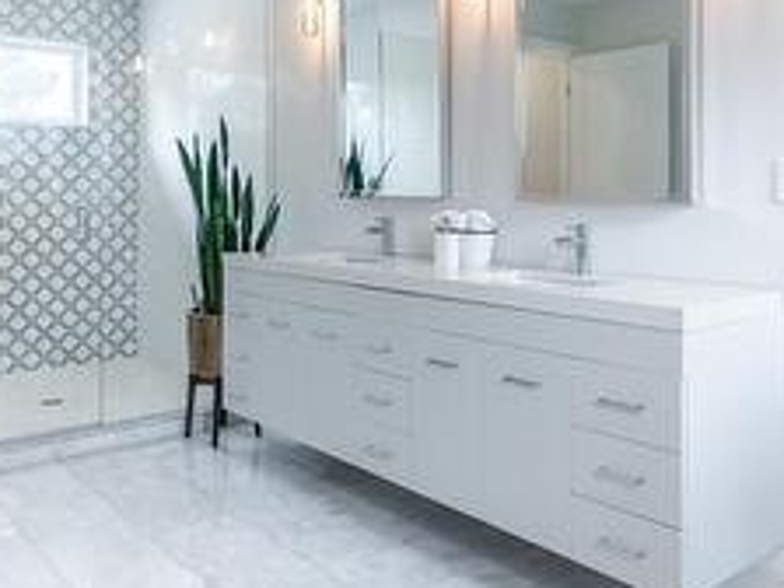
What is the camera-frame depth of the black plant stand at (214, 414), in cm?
370.7
